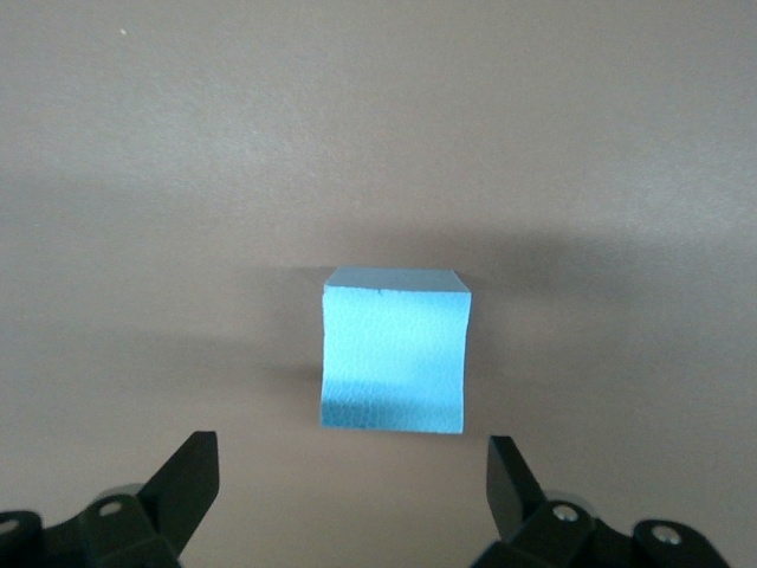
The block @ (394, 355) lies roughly 4.8 centimetres from the fingertips.
